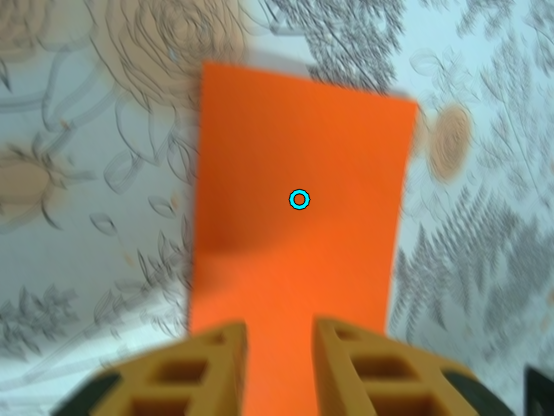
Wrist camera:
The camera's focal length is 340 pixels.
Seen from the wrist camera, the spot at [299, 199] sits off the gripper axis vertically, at 2.2 centimeters up.
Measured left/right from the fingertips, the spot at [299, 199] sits 0.7 centimeters right.
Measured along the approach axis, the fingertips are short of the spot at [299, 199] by 4.1 centimeters.
